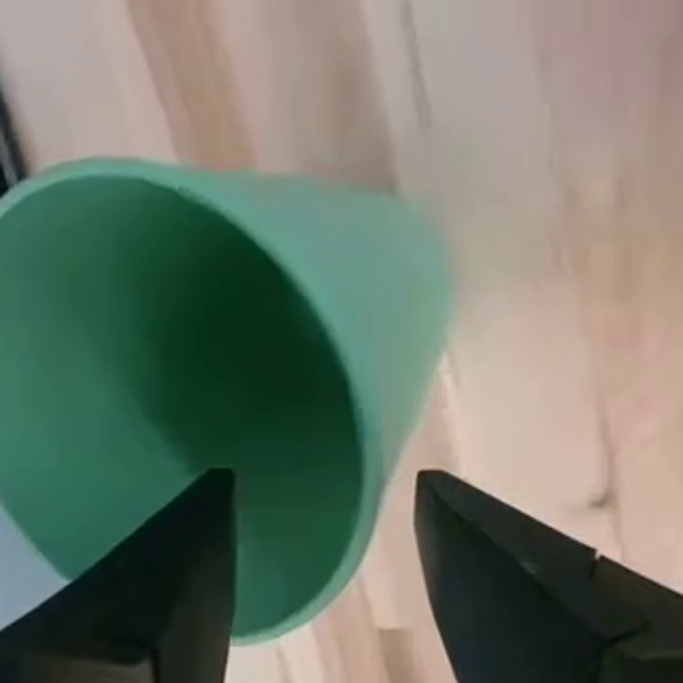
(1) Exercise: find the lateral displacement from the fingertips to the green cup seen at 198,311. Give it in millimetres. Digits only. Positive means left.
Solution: +30
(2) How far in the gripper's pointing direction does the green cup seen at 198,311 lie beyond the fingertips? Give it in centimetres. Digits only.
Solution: 7
